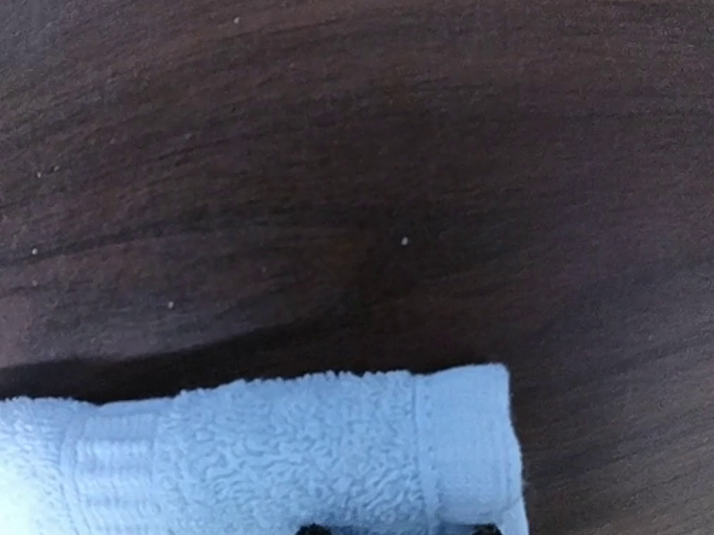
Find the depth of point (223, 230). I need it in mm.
Roughly 89 mm.
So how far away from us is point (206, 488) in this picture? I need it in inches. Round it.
It's 3 in away.
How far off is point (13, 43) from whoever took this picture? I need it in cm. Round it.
The camera is 9 cm from point (13, 43).
